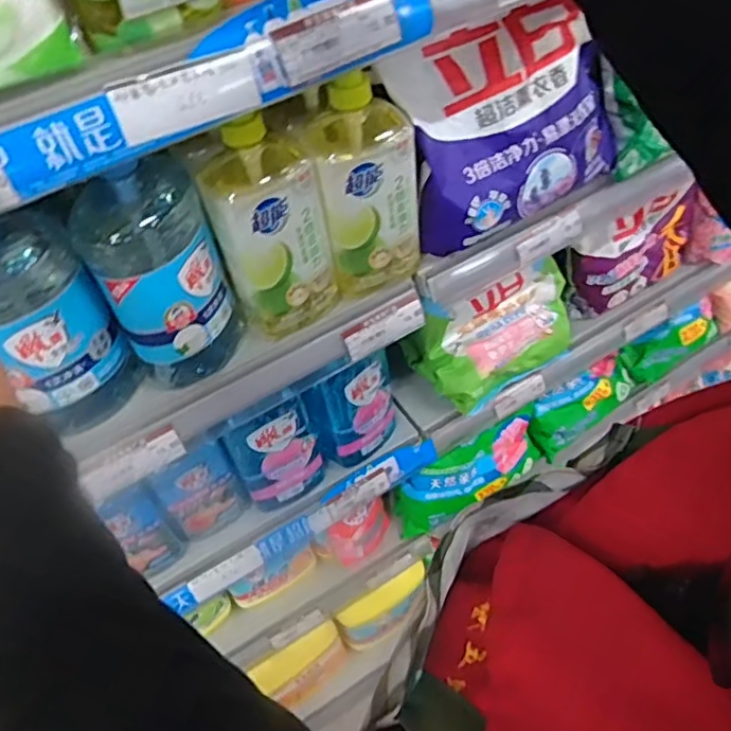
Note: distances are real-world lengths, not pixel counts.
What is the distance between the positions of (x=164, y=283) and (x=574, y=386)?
810 mm

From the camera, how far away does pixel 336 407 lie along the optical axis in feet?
2.660

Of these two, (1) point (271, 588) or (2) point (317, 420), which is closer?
(2) point (317, 420)

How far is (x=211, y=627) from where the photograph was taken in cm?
99.4

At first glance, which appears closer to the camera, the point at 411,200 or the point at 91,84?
the point at 91,84

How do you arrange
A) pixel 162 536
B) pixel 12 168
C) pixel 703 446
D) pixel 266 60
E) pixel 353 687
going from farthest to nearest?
pixel 353 687 → pixel 162 536 → pixel 266 60 → pixel 12 168 → pixel 703 446

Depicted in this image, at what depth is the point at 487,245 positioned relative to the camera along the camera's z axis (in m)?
0.707

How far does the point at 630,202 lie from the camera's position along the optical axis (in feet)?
2.629

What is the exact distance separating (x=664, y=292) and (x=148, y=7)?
2.874 feet

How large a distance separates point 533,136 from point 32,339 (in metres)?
0.492

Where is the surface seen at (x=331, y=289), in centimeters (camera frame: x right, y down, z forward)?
(-3.5, -7.8, 67.6)

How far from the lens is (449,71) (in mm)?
632

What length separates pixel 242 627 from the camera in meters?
1.019

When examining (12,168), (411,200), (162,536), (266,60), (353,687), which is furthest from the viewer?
(353,687)

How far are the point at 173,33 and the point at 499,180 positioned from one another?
0.344 metres

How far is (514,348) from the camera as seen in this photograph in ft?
2.936

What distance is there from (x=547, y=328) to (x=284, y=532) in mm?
449

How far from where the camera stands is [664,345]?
124.8 centimetres

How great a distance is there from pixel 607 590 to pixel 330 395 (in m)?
0.570

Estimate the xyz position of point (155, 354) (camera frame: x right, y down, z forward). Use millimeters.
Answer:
(-191, -10, 601)

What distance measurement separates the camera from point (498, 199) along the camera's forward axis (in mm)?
655

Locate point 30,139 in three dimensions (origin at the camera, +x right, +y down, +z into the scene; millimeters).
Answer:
(-200, -135, 394)
